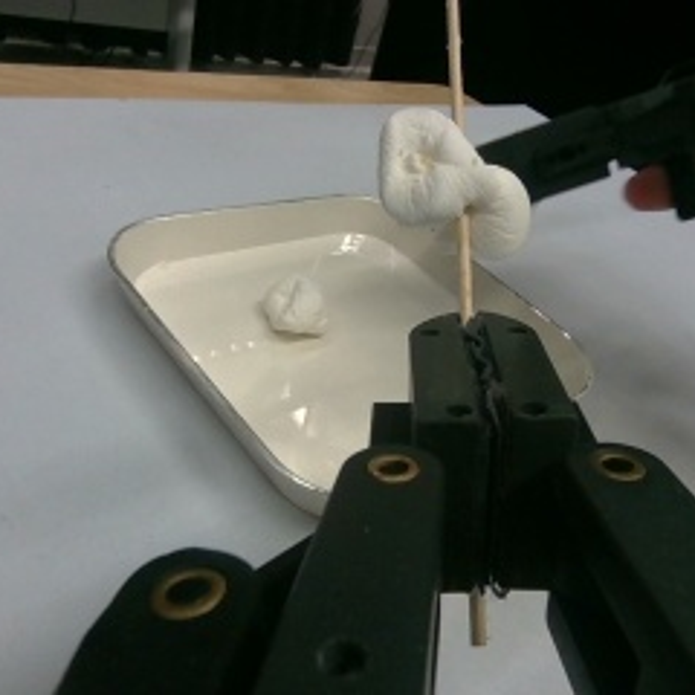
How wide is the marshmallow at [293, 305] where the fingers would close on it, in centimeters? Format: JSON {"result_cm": 2.4}
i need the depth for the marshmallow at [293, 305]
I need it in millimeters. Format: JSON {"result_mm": 235}
